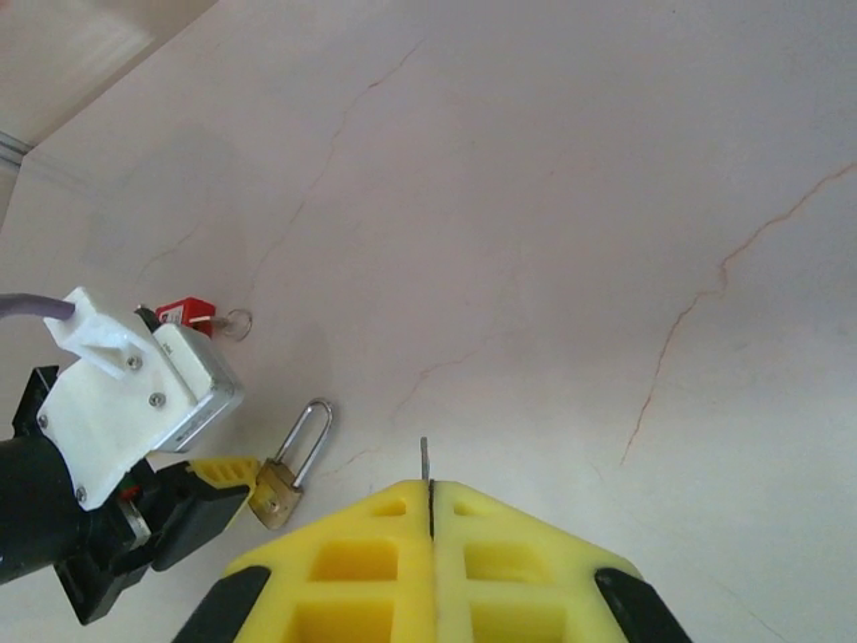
The tag @ (181, 312) is the goal: which vertical direction on screen gets the padlock @ (284, 486) there? Answer: up
In this photo, is the tag @ (181, 312) on the left or the right side of the gripper? Answer: left
Should the gripper move right or left so that it ends up closer to the padlock @ (284, 486)? Answer: left
